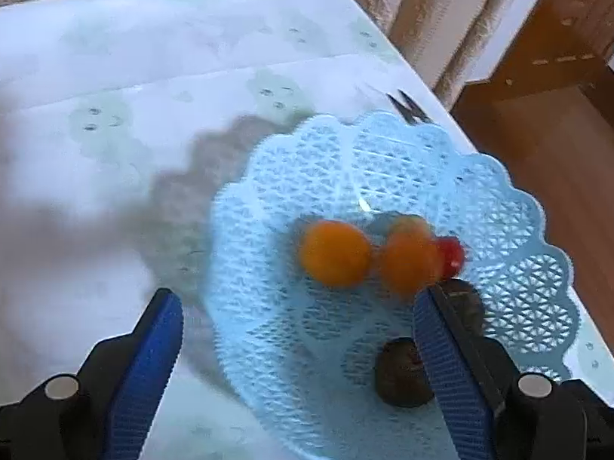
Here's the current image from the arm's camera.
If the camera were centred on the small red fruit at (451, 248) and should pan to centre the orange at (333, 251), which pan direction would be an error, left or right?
Right
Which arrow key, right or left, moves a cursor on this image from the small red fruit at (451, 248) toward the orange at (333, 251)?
Left
